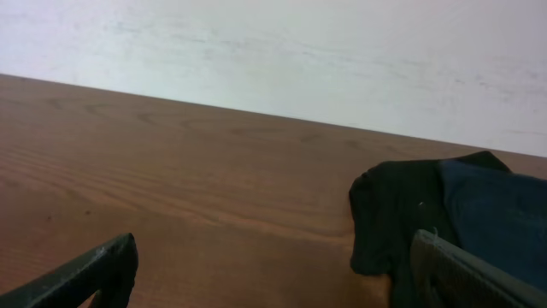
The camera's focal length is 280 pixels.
### Along the gripper's pointing direction, would the dark cloth near (396, 192) lie beyond a 9 centimetres advance?
Yes

### how far sideways is the dark cloth near (396, 192) from the tool tip
I need it in centimetres. Reply in plain English.
15.4 centimetres right to line up with the dark cloth near (396, 192).

